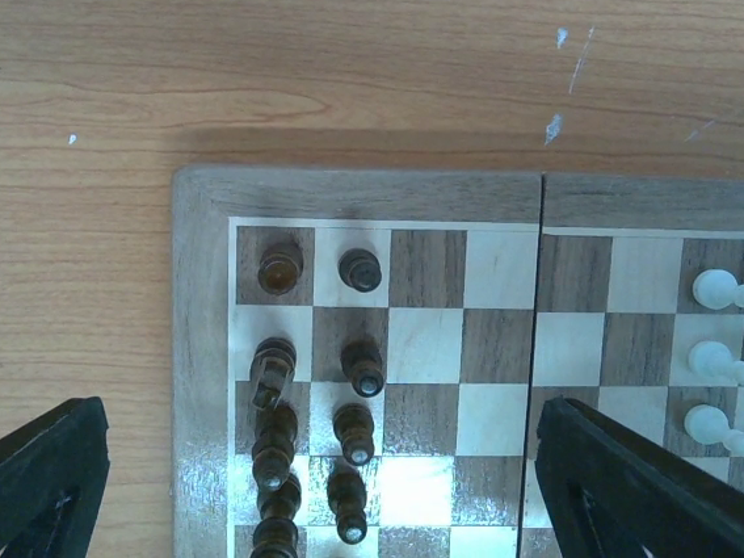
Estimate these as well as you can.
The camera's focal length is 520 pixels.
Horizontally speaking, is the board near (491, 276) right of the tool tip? Yes
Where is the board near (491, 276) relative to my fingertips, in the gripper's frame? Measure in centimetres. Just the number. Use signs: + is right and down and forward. (6.6, 2.4, 10.6)
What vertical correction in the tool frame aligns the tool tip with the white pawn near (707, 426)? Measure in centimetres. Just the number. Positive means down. 8.2
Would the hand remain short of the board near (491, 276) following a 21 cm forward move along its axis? No
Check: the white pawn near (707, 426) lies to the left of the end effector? No
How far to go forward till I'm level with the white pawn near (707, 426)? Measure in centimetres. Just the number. 8.5
